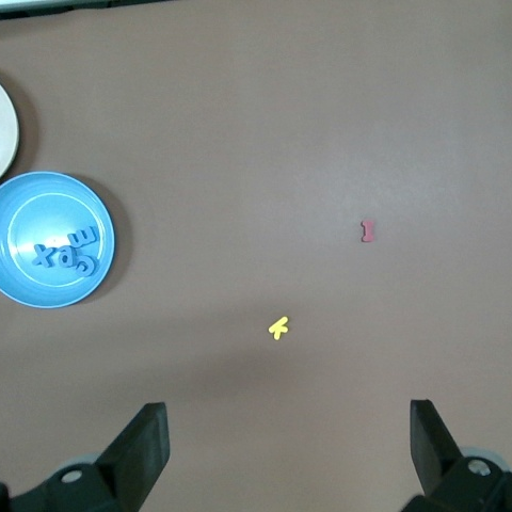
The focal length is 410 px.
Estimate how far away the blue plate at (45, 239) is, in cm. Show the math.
Real size ≈ 19.7 cm
Opposite edges: (45, 172), (45, 307)
Apparent size = 307 - 172 = 135 px
Distance = focal length · real size / apparent size = 410 · 19.7 / 135 = 59.8 cm
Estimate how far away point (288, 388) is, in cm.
63.7
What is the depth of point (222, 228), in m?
0.623
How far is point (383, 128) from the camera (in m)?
0.622
